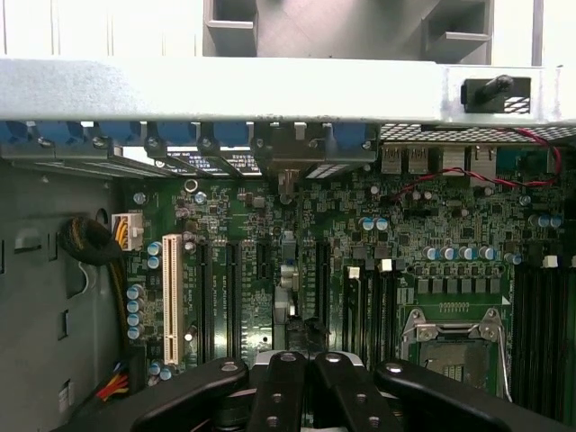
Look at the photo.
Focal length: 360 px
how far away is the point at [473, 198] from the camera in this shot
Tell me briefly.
Measured from the camera, the point at [473, 198] is 0.250 meters away.
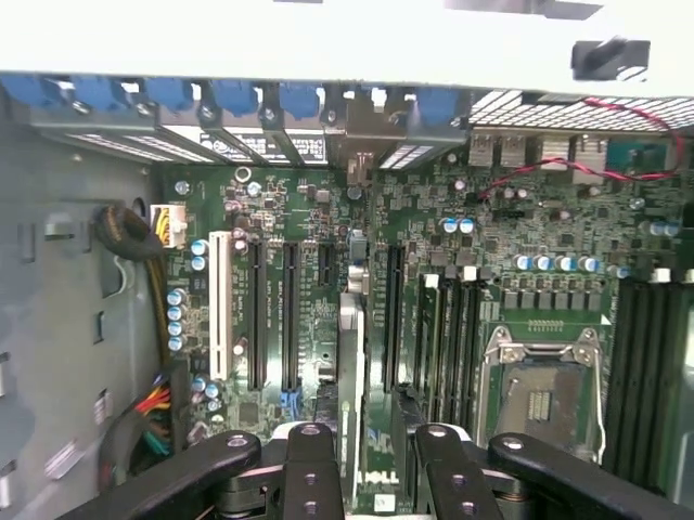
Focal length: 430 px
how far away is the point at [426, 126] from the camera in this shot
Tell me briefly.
Measured from the camera, the point at [426, 126] is 0.140 meters away.
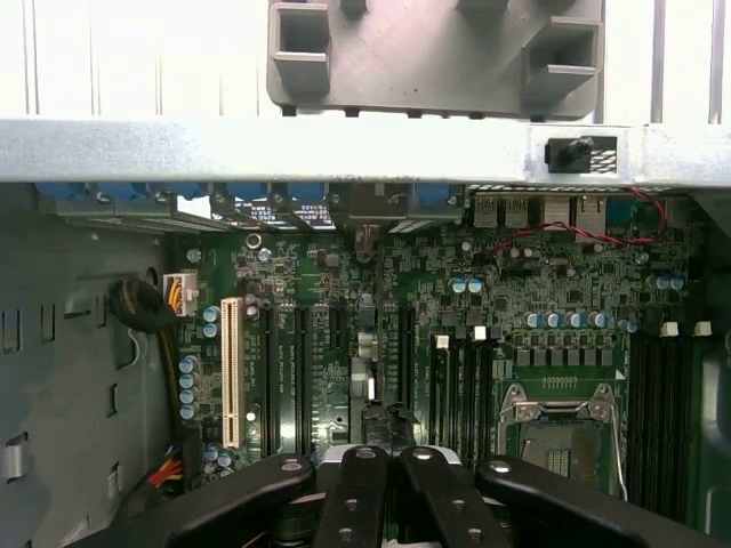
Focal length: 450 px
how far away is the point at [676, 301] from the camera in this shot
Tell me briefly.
Measured from the camera, the point at [676, 301] is 0.275 meters away.
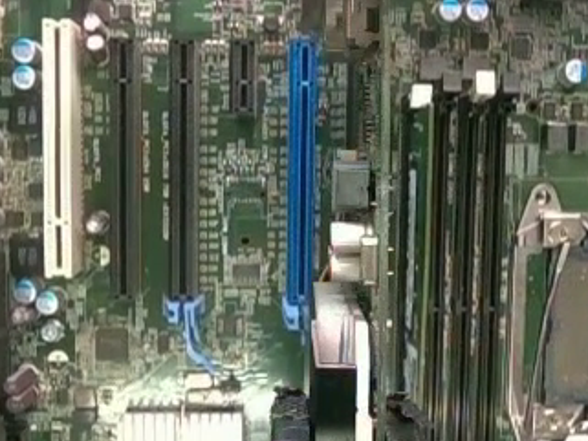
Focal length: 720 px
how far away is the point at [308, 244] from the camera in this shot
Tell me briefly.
Measured from the camera, the point at [308, 244] is 0.254 meters away.
